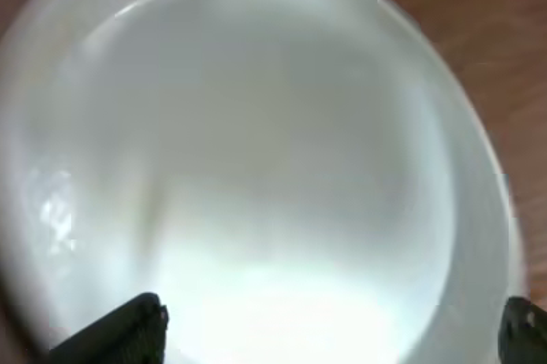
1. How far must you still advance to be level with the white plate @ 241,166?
About 8.2cm along the axis.
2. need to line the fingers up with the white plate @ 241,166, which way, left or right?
Left, I think.
